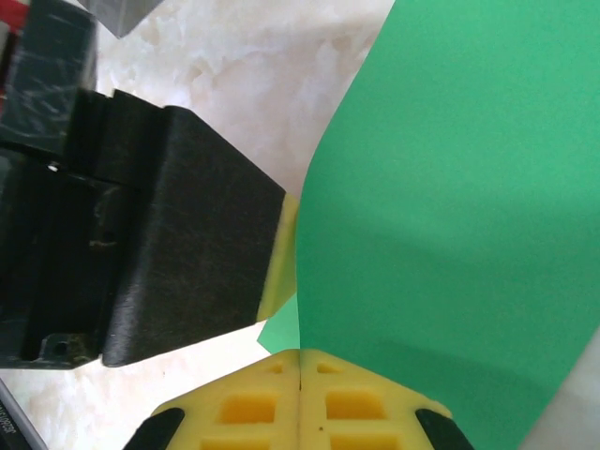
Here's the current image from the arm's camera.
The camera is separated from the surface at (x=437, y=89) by 13.0 cm.
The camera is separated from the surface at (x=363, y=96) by 14.6 cm.
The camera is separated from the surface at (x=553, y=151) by 10.9 cm.
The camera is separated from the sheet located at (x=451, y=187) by 12.4 cm.
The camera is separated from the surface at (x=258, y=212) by 9.0 cm.
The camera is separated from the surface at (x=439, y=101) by 12.9 cm.
